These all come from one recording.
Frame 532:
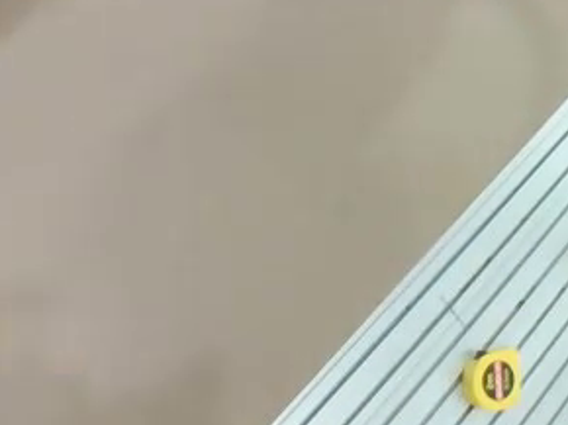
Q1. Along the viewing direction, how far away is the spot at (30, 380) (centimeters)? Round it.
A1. about 40cm

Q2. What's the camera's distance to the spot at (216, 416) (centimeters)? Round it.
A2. about 44cm

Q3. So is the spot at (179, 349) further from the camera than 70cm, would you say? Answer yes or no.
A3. no

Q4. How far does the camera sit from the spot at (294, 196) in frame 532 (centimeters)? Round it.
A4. about 48cm

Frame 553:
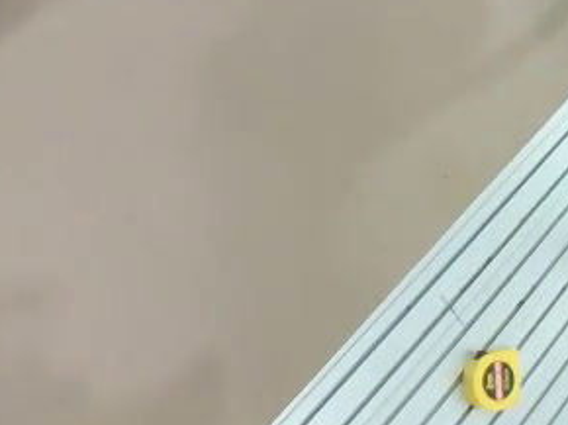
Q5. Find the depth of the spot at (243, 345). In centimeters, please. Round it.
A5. about 45cm

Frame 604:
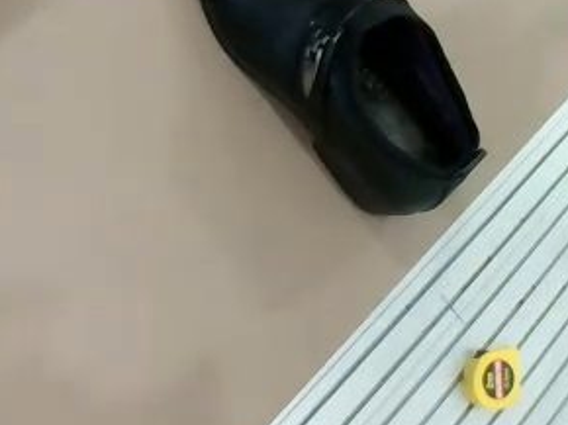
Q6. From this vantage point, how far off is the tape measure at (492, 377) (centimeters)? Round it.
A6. about 66cm

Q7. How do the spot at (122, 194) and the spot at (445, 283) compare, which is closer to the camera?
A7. the spot at (122, 194)

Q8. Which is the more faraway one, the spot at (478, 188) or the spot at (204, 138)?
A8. the spot at (478, 188)

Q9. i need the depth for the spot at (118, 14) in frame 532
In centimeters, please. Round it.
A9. about 45cm

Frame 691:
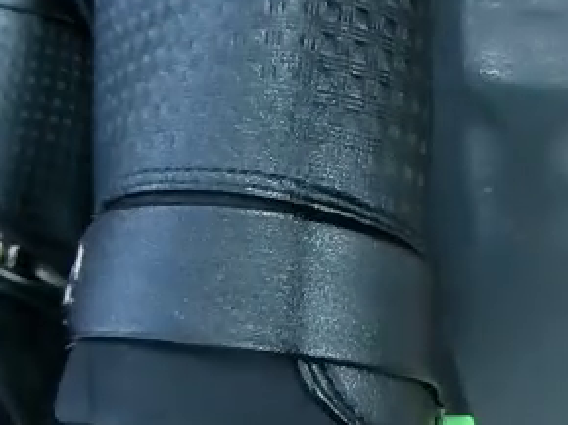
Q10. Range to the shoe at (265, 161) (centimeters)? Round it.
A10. about 11cm

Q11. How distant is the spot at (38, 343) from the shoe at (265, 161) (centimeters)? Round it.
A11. about 15cm

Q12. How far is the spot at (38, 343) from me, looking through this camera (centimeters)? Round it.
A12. about 22cm

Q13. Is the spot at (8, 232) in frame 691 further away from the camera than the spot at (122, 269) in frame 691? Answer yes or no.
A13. yes

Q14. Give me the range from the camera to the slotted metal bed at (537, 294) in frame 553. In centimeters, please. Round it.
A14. about 71cm

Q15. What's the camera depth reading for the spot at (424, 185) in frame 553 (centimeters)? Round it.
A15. about 51cm

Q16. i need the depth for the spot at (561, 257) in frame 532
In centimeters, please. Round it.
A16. about 73cm

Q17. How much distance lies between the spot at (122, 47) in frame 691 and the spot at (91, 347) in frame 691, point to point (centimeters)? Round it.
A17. about 5cm

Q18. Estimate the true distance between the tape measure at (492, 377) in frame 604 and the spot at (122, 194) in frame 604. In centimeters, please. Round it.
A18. about 41cm

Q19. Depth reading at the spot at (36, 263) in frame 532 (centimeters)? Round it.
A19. about 41cm

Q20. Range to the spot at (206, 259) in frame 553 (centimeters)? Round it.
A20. about 45cm

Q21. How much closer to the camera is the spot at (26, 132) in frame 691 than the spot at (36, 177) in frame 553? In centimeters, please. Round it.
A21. 19cm

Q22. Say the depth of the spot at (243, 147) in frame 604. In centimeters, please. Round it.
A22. about 47cm

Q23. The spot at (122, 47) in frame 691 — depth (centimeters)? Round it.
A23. about 12cm

